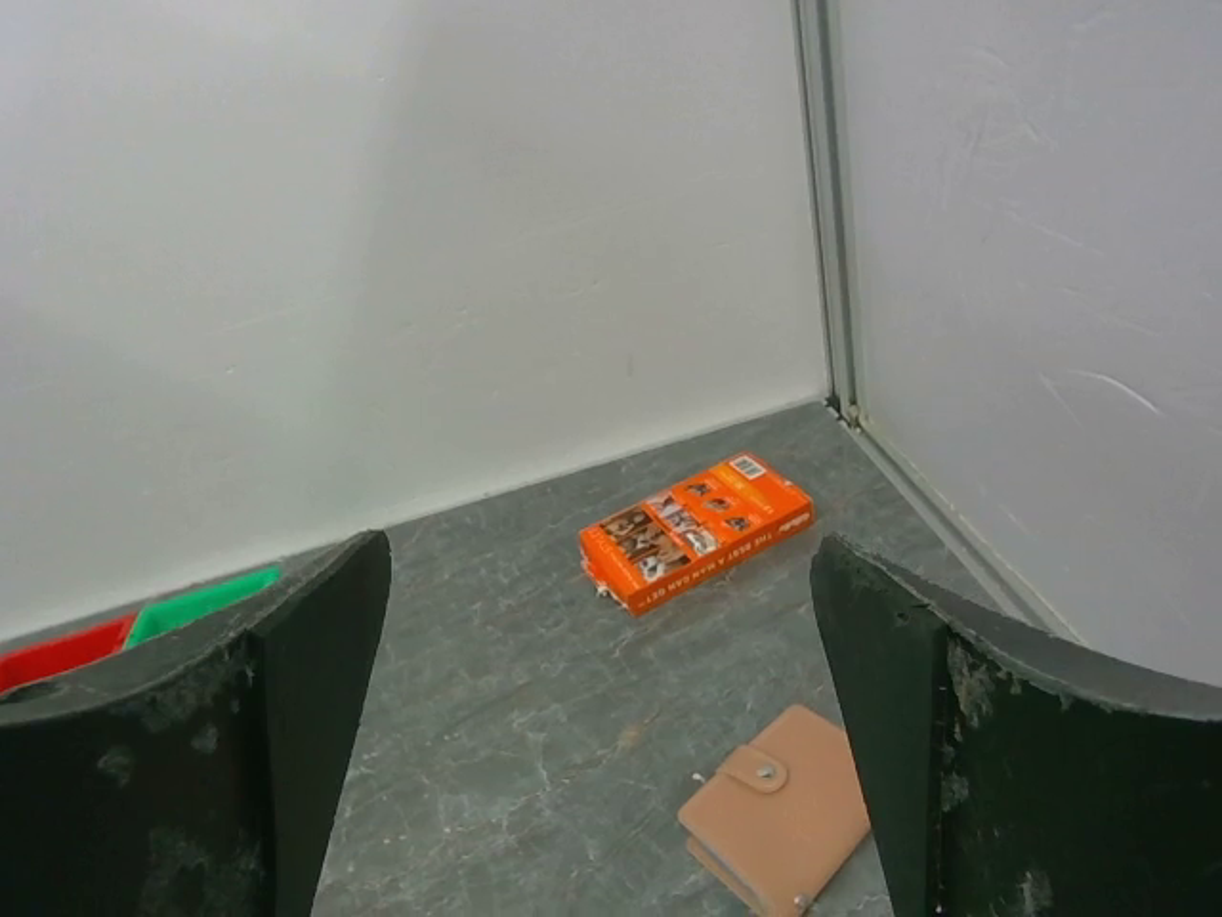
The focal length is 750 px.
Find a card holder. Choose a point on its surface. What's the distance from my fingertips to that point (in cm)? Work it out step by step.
Where the fingertips would meet: at (597, 549), depth ≈ 14.9 cm
Card holder: at (783, 812), depth ≈ 40.6 cm
Ahead = object depth - fingertip depth = 40.6 - 14.9 = 25.7 cm
Right of the fingertips ≈ 9.8 cm
Down from the fingertips ≈ 17.4 cm
Distance = √(ahead² + right² + down²) = √(25.7² + 9.8² + 17.4²) = 32.5 cm
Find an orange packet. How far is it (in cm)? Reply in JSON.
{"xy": [697, 530], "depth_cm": 61.5}
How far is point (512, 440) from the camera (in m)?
0.786
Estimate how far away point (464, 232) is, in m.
0.674
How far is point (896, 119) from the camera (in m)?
0.552
